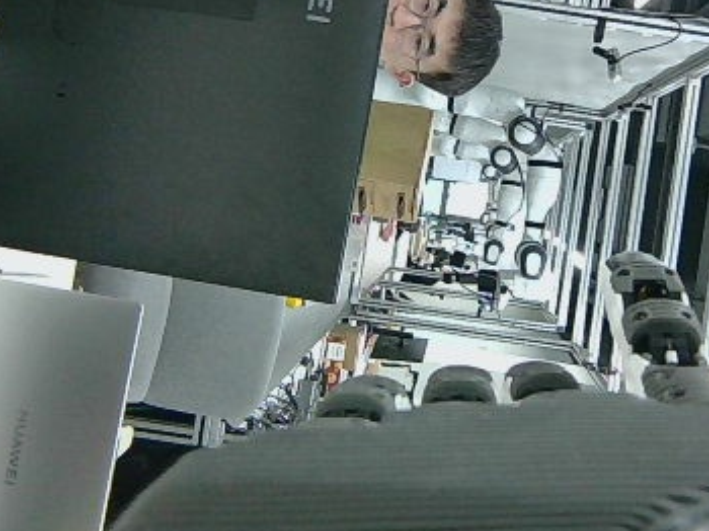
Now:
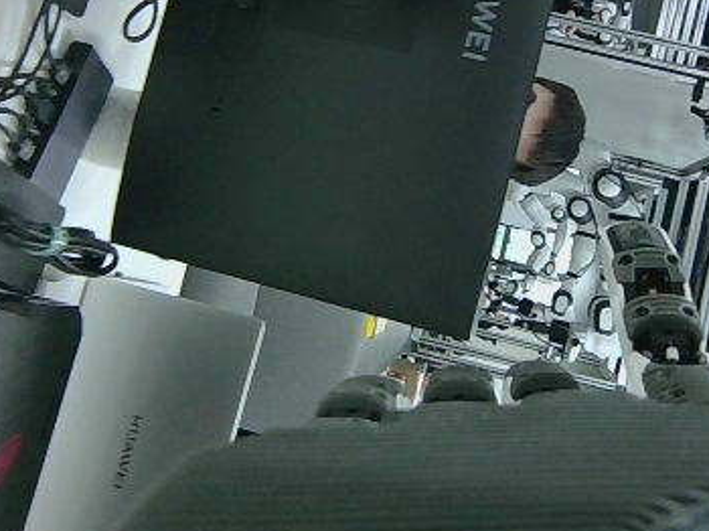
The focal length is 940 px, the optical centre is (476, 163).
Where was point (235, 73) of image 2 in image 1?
[79, 55]
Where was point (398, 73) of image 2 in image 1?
[243, 43]
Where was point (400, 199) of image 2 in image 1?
[256, 169]
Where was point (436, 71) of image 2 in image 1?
[282, 38]
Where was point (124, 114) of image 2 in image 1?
out of view
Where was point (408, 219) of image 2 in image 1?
[266, 189]
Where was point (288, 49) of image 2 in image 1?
[131, 26]
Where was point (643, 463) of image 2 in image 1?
on the gripper
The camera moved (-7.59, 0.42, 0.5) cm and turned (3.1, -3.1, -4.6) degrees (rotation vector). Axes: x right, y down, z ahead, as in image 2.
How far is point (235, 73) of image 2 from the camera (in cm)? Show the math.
Match in image 1: (79, 55)
Lens distortion: small
Corrected for the turn = (79, 55) rotated by (-3.1, 3.1, 4.6) degrees = (147, 79)
Shift in x = 147 − 235 = -88 px
Pixels from centre = 147 − 476 = -329 px
Depth = (focal length × move right − pixels from centre × move ahead) / shift = (940 × (-7.59) − (-329) × 0.5) / (-88) = (-7134.6 − (-164.5)) / (-88) = -6970.1 / (-88) = 79.2 cm
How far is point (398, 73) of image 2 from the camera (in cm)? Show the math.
Match in image 1: (243, 43)
Lens distortion: small
Corrected for the turn = (243, 43) rotated by (-3.1, 3.1, 4.6) degrees = (306, 79)
Shift in x = 306 − 398 = -92 px
Pixels from centre = 306 − 476 = -170 px
Depth = (focal length × move right − pixels from centre × move ahead) / shift = (940 × (-7.59) − (-170) × 0.5) / (-92) = (-7134.6 − (-85)) / (-92) = -7049.6 / (-92) = 76.6 cm
